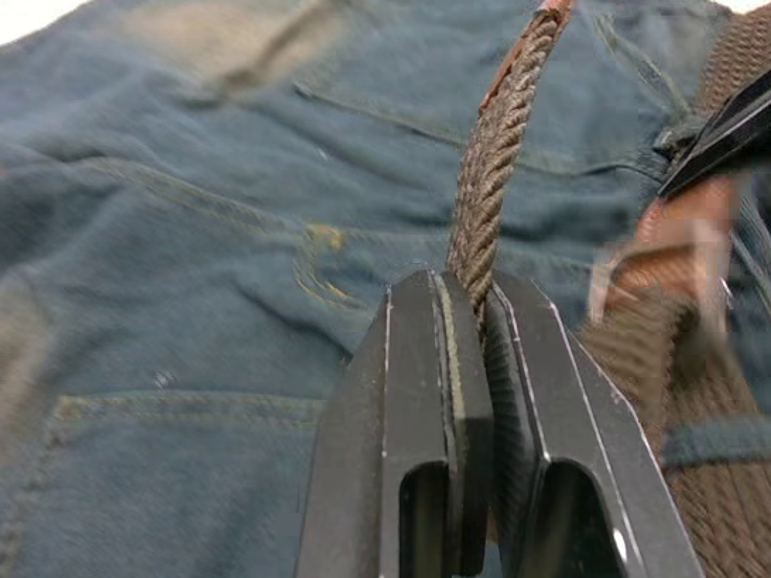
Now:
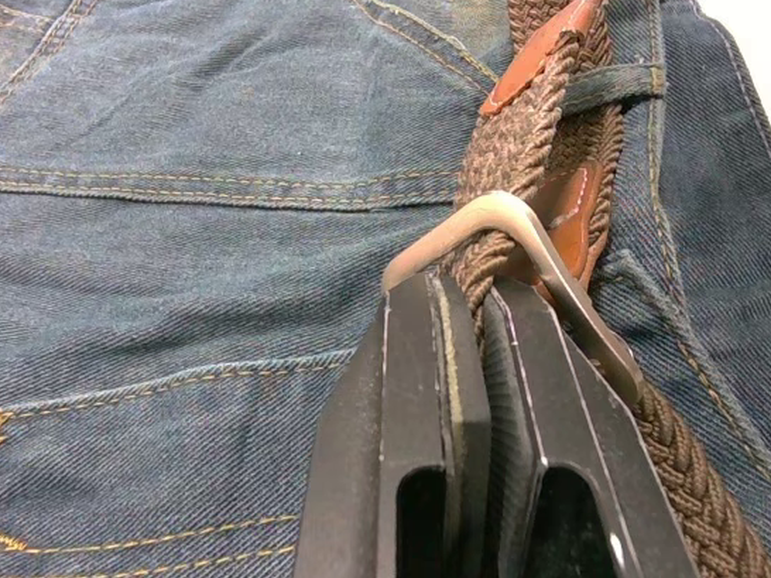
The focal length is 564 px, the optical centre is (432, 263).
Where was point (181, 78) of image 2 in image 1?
[462, 61]
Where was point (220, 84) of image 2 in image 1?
[489, 71]
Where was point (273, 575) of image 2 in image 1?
hidden
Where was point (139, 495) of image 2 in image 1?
hidden
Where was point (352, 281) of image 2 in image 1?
[557, 212]
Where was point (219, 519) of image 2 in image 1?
hidden
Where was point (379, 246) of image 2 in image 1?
[580, 196]
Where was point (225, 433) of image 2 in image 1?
hidden
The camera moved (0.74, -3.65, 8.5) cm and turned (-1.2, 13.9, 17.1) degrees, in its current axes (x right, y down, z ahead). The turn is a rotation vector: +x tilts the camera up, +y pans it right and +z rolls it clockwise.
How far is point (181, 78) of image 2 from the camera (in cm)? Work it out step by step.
Same point in image 1: (462, 61)
Lens distortion: small
With the camera's turn undone = (462, 61) rotated by (1.2, -13.9, -17.1) degrees = (260, 62)
Shift in x = 260 − 181 = 79 px
Pixels from centre = 260 − 432 = -172 px
Depth = (focal length × move right − pixels from centre × move ahead) ÷ shift = (564 × 0.74 − (-172) × 8.5) ÷ 79 = (417.36 − (-1462)) ÷ 79 = 1879.36 ÷ 79 = 23.8 cm
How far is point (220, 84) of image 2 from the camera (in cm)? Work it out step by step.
Same point in image 1: (489, 71)
Lens distortion: small
With the camera's turn undone = (489, 71) rotated by (1.2, -13.9, -17.1) degrees = (291, 67)
Shift in x = 291 − 220 = 71 px
Pixels from centre = 291 − 432 = -141 px
Depth = (focal length × move right − pixels from centre × move ahead) ÷ shift = (564 × 0.74 − (-141) × 8.5) ÷ 71 = (417.36 − (-1198.5)) ÷ 71 = 1615.86 ÷ 71 = 22.8 cm
